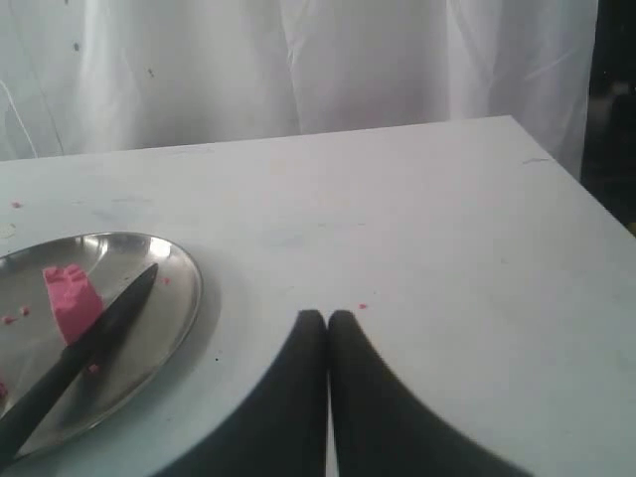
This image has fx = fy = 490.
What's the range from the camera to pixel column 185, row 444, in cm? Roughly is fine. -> approx. 30 cm
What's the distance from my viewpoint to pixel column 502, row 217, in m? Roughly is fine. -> approx. 0.50 m
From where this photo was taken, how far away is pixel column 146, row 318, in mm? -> approx. 399 mm
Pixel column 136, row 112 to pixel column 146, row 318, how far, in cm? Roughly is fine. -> approx. 50 cm
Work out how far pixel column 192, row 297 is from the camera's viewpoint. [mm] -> approx. 413 mm
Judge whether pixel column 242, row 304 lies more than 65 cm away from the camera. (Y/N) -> N
